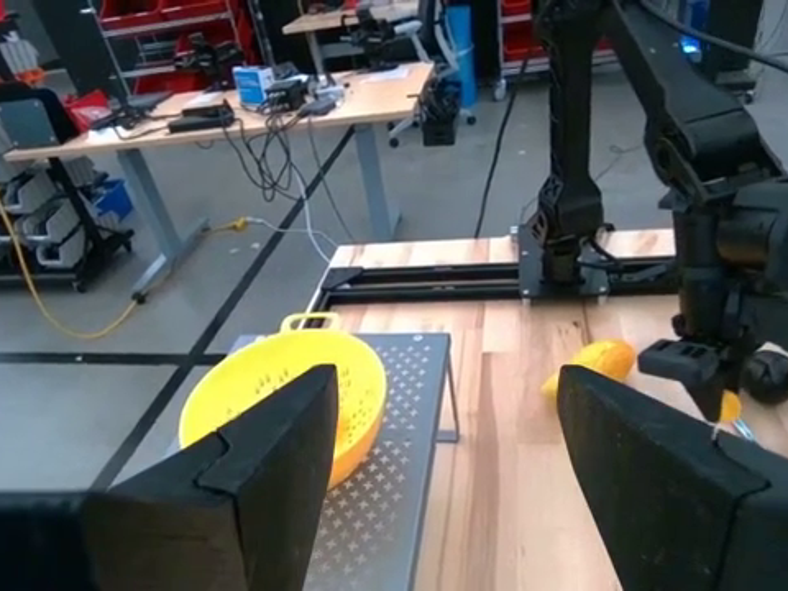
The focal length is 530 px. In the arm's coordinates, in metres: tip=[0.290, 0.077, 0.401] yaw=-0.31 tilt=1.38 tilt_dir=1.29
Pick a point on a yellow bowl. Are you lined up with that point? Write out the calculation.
Yellow bowl: pixel (255, 371)
Where the gripper would land if it went straight down: below the picture
Gap right in the picture ≈ -0.166 m
Gap up in the picture ≈ 0.265 m
Picture right, in the arm's axes = (cos(yaw), sin(yaw)) = (cos(-0.31), sin(-0.31)) = (0.952, -0.305)
Picture up, in the arm's axes = (-sin(yaw), cos(yaw)) = (0.305, 0.952)
Move = gap right × picture right + gap up × picture up = -0.166 × (0.952, -0.305) + 0.265 × (0.305, 0.952) = (-0.077, 0.303) m
Goal = tip + move = (0.290, 0.077) + (-0.077, 0.303) = (0.213, 0.380) m
Distance to move = √((-0.077)² + 0.303²) = 0.313 m
Lined up (within 0.02 m)? 0.313 ≥ 0.02, so no
